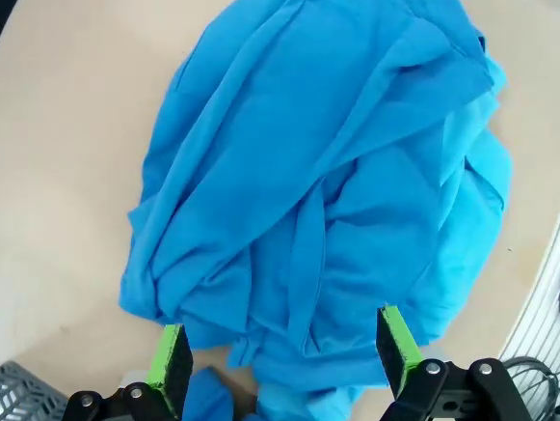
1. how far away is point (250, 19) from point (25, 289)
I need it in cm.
It's about 31.1 cm.
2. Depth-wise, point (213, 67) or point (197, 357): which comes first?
Point (213, 67) is closer to the camera.
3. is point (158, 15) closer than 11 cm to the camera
No.
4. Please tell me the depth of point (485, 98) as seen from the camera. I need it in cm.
Estimated at 22.7 cm.
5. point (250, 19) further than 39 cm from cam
No.
